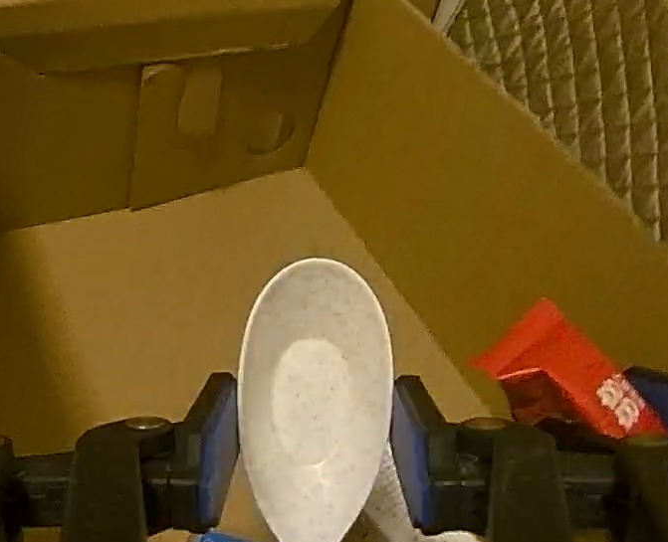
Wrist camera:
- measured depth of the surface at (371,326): 15.9 centimeters
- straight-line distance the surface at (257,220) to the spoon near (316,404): 23.6 centimeters
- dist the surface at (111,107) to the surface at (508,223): 17.8 centimeters
